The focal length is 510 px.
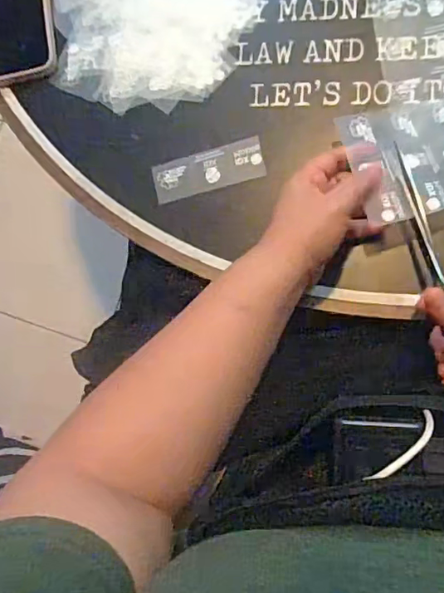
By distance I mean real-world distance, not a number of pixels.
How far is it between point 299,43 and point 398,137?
0.135 meters

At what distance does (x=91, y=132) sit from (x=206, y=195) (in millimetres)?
131

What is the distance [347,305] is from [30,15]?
0.420 metres

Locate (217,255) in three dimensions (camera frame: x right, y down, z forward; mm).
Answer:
(-4, -36, 467)

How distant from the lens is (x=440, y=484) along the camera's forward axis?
0.316 metres

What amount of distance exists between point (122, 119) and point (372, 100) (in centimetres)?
23.3

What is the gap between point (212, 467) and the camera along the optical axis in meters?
0.334

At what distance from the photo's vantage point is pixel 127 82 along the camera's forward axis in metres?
0.511

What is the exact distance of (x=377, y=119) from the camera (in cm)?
44.3

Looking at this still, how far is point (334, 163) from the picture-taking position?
16.41 inches

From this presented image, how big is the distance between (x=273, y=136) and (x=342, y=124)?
65 millimetres

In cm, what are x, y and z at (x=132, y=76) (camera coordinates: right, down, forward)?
(-8.4, -20.8, 51.2)

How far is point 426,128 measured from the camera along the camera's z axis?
0.437 meters

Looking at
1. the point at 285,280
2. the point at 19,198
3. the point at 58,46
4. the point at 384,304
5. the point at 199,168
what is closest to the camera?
the point at 285,280

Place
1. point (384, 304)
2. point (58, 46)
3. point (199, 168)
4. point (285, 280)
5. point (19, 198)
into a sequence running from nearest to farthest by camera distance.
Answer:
point (285, 280)
point (384, 304)
point (199, 168)
point (58, 46)
point (19, 198)

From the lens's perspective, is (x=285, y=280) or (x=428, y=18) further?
(x=428, y=18)

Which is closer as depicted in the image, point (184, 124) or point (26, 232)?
point (184, 124)

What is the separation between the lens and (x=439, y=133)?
434 millimetres

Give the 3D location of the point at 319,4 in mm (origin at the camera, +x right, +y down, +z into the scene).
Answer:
(91, -267, 485)

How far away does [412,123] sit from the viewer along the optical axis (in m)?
0.439

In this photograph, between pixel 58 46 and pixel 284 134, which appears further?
pixel 58 46

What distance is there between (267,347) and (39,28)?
1.318 ft

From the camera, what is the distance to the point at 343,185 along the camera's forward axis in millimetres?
393
